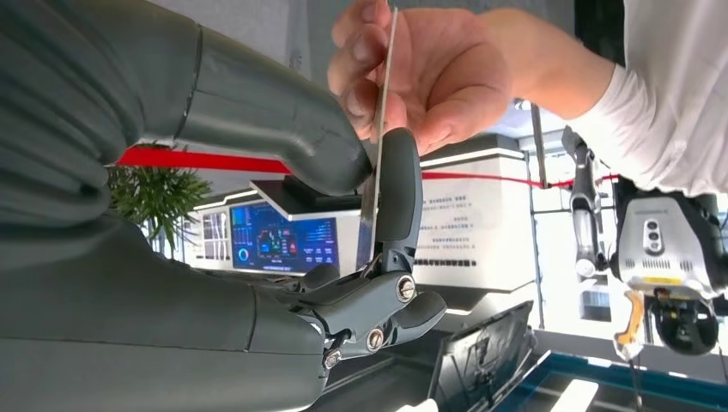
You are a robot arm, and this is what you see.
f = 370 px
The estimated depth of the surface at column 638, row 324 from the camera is 133.4 centimetres.
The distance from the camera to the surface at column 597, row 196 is 155.3 centimetres.
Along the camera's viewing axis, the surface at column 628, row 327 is 134.5 centimetres out.
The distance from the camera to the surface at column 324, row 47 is 134.6 centimetres.
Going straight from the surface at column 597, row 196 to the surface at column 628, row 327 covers 53.1 centimetres.
